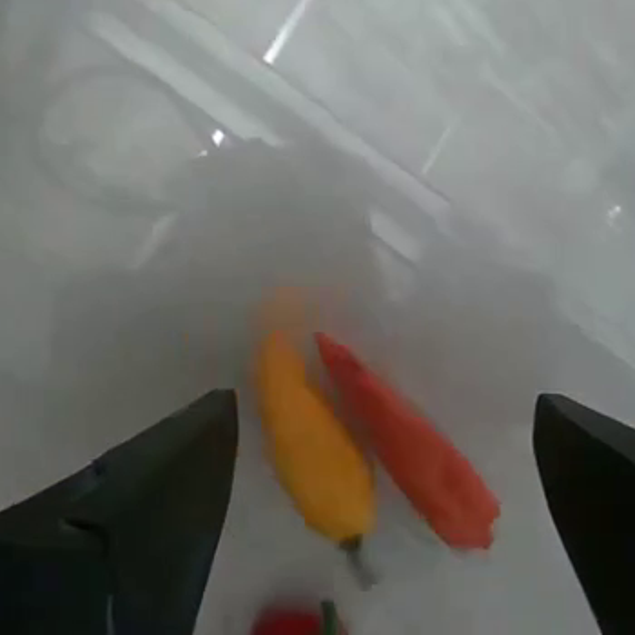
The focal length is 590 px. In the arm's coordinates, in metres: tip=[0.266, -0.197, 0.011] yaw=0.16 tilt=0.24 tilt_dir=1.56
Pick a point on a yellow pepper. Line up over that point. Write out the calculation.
Yellow pepper: pixel (305, 449)
Going straight down, the gripper lands at: (384, 397)
Offset right in the image ≈ -0.016 m
Offset up in the image ≈ -0.009 m
Image right, in the arm's axes = (cos(yaw), sin(yaw)) = (cos(0.16), sin(0.16)) = (0.987, 0.159)
Image up, in the arm's axes = (-sin(yaw), cos(yaw)) = (-0.159, 0.987)
Move = offset right × image right + offset up × image up = -0.016 × (0.987, 0.159) + (-0.009) × (-0.159, 0.987) = (-0.014, -0.011) m
Goal = tip + move = (0.266, -0.197) + (-0.014, -0.011) = (0.252, -0.208) m
Distance to move = √((-0.014)² + (-0.011)²) = 0.018 m
Lined up already (within 0.02 m)? 0.018 < 0.02, so yes
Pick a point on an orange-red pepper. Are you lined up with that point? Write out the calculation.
Orange-red pepper: pixel (416, 470)
Going straight down, the gripper lands at: (384, 397)
Offset right in the image ≈ 0.006 m
Offset up in the image ≈ -0.016 m
Image right, in the arm's axes = (cos(yaw), sin(yaw)) = (cos(0.16), sin(0.16)) = (0.987, 0.159)
Image up, in the arm's axes = (-sin(yaw), cos(yaw)) = (-0.159, 0.987)
Move = offset right × image right + offset up × image up = 0.006 × (0.987, 0.159) + (-0.016) × (-0.159, 0.987) = (0.008, -0.015) m
Goal = tip + move = (0.266, -0.197) + (0.008, -0.015) = (0.274, -0.212) m
Distance to move = √(0.008² + (-0.015)²) = 0.017 m
Lined up (within 0.02 m)? 0.017 < 0.02, so yes
